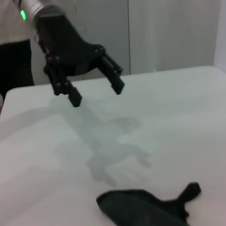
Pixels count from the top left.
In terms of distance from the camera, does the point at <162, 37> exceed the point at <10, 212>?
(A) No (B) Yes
B
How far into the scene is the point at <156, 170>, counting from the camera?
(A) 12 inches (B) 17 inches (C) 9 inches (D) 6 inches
B
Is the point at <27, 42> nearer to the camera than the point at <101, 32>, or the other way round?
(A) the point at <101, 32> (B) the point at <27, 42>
B
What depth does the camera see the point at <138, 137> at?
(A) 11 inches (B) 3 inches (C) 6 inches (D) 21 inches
D
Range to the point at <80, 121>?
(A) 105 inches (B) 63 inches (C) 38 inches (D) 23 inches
D
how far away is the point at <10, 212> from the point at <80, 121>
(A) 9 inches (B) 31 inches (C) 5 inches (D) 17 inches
A
